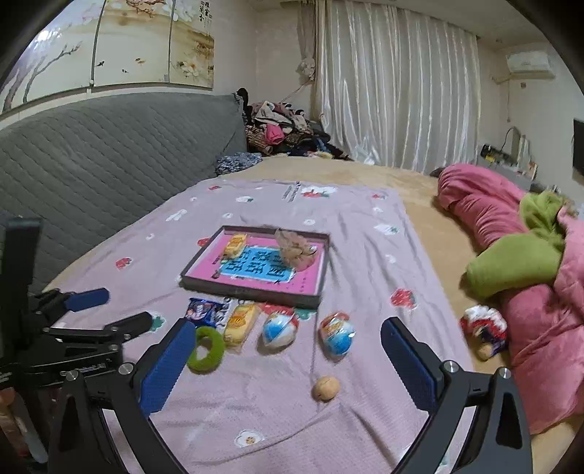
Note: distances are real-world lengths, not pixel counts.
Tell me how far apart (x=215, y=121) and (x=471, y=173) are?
5.015 ft

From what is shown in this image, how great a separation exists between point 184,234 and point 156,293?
10.42 inches

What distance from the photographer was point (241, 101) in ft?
5.326

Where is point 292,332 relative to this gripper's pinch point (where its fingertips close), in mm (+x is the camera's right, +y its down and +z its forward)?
(2, 78, 188)

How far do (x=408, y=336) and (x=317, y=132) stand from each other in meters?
2.398

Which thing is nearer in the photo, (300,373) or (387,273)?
(300,373)

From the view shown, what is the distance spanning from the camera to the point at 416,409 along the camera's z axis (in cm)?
21.5

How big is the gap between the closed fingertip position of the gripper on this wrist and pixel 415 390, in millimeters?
81

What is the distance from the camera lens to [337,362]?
0.302m

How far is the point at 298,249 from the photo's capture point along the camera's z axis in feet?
1.611

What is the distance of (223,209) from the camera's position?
76.7 cm

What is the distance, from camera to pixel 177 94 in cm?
100.6

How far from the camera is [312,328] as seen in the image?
1.203 ft

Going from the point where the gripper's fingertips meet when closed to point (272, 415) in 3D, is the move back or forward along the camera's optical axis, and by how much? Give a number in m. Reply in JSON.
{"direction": "forward", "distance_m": 0.104}

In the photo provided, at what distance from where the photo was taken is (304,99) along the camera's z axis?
224.9cm

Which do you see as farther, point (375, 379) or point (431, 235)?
point (431, 235)

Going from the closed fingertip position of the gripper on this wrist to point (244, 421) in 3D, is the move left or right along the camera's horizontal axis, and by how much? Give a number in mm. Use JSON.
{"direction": "left", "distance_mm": 60}

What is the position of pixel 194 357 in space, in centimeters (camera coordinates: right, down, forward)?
(-14.9, 16.0, 29.9)

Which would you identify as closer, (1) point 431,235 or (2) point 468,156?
(1) point 431,235

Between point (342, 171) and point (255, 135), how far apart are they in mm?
937

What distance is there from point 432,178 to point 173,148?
171.4 centimetres

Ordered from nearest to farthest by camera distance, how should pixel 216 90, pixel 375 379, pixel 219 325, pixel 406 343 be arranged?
1. pixel 406 343
2. pixel 375 379
3. pixel 219 325
4. pixel 216 90

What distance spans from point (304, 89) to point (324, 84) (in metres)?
0.280

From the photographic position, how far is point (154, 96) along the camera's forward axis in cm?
80.3

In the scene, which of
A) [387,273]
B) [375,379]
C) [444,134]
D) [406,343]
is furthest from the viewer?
[444,134]

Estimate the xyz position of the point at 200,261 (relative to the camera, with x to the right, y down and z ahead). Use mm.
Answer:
(-222, 18, 525)

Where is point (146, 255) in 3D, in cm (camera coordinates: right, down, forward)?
(-40.5, 0.1, 54.2)
